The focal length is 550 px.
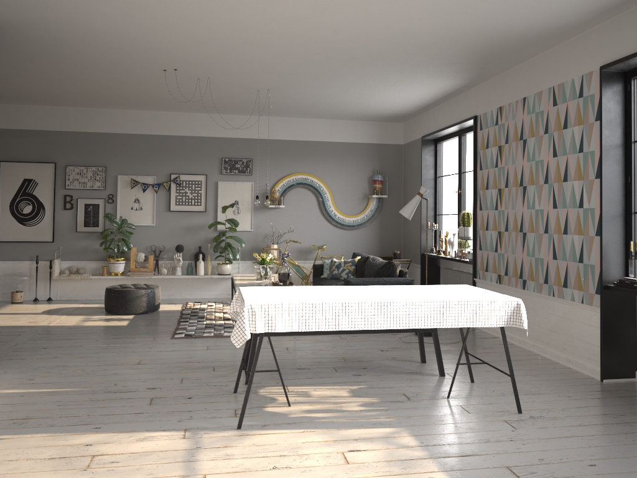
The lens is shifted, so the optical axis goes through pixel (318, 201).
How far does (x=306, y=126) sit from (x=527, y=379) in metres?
5.80

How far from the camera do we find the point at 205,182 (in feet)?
29.4

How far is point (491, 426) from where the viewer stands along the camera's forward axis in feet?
11.5

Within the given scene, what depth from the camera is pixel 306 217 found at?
9260 millimetres

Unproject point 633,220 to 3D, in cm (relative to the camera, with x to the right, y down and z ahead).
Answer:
(260, 15, 455)

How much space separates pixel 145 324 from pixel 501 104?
16.2 ft

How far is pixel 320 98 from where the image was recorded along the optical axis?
7713mm

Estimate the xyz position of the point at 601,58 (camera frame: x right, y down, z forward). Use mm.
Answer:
(2401, -1212, 4663)

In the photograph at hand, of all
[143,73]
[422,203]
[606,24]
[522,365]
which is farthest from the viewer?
[422,203]

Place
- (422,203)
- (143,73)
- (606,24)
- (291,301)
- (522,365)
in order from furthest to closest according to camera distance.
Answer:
(422,203) → (143,73) → (522,365) → (606,24) → (291,301)

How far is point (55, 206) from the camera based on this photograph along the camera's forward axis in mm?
8533

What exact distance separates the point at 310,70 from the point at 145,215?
4013 millimetres

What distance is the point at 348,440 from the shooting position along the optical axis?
3.26m

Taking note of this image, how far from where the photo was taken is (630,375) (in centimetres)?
457

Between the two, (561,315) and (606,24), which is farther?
(561,315)

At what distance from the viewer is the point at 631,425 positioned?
3.56 metres

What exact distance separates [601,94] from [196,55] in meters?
3.88

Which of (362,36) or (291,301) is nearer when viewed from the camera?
(291,301)

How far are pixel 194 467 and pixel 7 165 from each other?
715 cm

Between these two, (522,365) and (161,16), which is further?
(522,365)

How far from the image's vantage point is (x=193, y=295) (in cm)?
887

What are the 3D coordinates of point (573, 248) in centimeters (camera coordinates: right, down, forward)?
(231, 42, 498)

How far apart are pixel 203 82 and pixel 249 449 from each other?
16.1 ft
